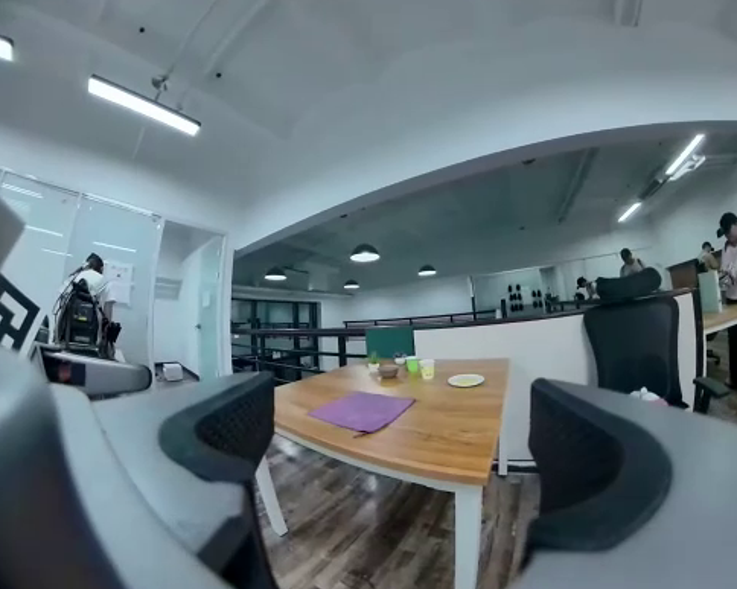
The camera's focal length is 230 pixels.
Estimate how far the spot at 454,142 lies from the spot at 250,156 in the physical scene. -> Somewhere around 296.9 centimeters.
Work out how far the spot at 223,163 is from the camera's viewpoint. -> That's 289.7 centimeters.
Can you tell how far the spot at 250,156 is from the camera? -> Estimated at 290.9 centimeters.
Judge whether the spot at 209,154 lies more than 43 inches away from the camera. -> yes
